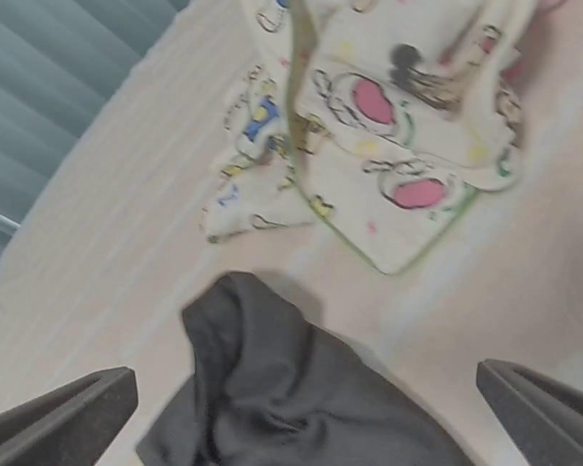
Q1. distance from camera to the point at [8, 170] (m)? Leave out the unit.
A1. 1.201

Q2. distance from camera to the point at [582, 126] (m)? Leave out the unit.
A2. 0.149

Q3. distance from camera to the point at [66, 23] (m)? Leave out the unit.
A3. 1.027

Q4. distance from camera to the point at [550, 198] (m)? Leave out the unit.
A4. 0.149

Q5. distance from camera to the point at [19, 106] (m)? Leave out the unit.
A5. 1.102

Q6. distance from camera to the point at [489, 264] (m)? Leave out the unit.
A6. 0.157

